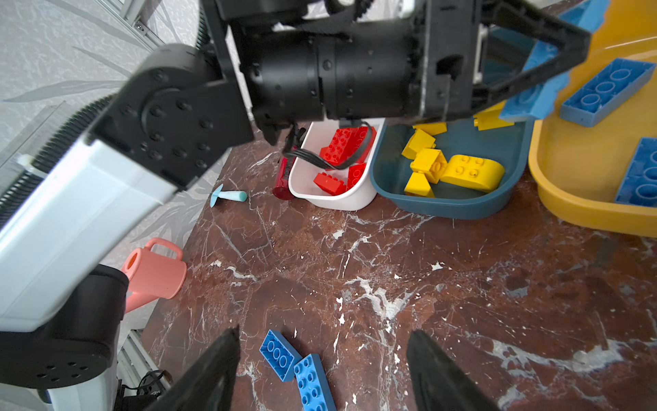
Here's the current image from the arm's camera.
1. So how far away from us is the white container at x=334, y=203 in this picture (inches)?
Close to 14.4 inches.
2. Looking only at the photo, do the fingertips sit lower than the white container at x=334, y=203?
Yes.
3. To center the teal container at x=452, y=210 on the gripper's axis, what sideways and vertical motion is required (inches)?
Shift 5.9 inches right and 1.2 inches down.
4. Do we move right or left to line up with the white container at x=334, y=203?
Right, judging by the image.
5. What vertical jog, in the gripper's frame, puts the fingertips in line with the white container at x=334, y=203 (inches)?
It's 2.9 inches down.
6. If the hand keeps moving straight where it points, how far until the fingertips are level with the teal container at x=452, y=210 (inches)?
It's 6.5 inches.
